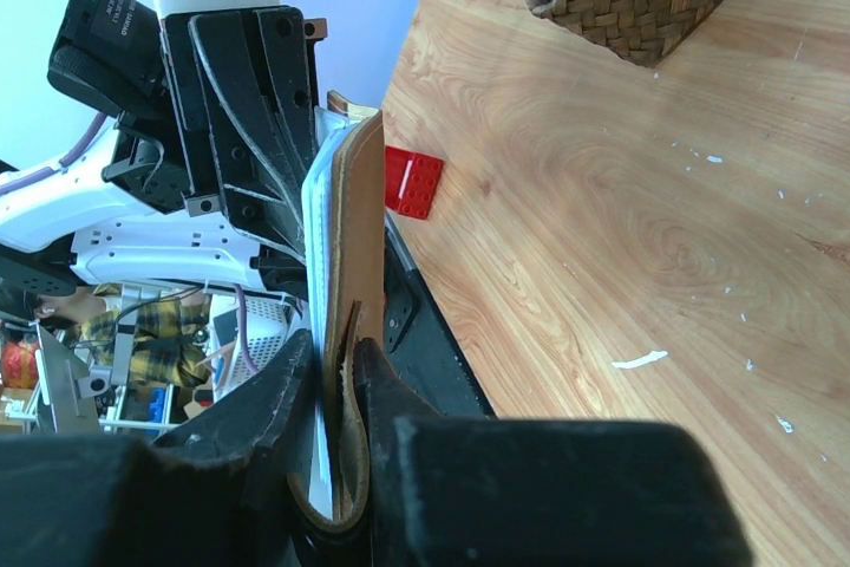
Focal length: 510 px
Query: How far ahead, along the approach direction, is the basket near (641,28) from the gripper fingers, in inches? Leave out the unit.
Result: 7.5
Query: Which way, and how far, should the hand shift sideways to be centered on the basket, in inches? Leave out the unit. Positive means left.
Result: -6.2
